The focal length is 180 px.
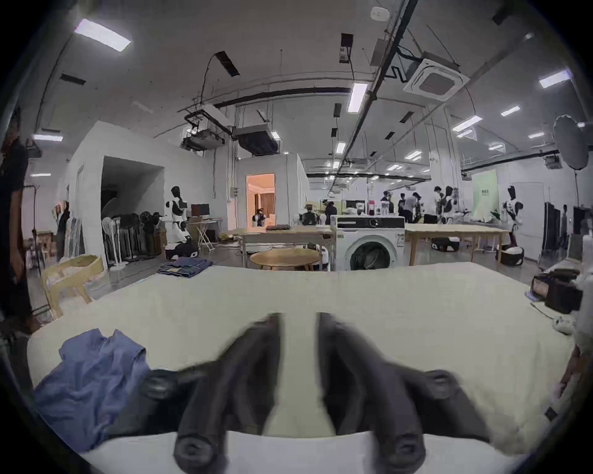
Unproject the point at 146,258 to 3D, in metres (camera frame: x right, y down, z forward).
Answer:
(-3.538, 0.494, 3.160)

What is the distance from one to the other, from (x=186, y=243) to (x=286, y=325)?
136.42 inches

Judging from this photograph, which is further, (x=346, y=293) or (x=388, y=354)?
(x=346, y=293)

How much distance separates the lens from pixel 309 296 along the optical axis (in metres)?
0.627

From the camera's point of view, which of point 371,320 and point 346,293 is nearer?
point 371,320

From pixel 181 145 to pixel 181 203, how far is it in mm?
3073

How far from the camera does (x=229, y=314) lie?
19.09 inches

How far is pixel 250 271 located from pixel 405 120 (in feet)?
29.356

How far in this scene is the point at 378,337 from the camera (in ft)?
1.190

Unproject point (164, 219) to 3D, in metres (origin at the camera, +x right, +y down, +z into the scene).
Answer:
(-2.677, -0.359, 2.901)

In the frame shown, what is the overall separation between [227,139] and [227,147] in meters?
0.332

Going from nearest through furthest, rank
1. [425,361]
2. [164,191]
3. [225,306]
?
[425,361] → [225,306] → [164,191]

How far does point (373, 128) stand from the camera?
22.922ft

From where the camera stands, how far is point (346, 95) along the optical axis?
15.714 ft

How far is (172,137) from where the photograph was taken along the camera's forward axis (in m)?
4.443

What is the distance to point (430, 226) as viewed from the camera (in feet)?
4.765

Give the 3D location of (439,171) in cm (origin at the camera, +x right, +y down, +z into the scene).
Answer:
(514.3, -239.6, 467.0)

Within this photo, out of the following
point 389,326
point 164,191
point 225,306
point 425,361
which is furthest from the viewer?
point 164,191

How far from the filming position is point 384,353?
0.303 m

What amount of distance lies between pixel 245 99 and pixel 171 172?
2819 millimetres

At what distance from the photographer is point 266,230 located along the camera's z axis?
4.975 ft

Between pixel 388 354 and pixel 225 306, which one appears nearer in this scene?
pixel 388 354

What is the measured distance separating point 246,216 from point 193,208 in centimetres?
220.6
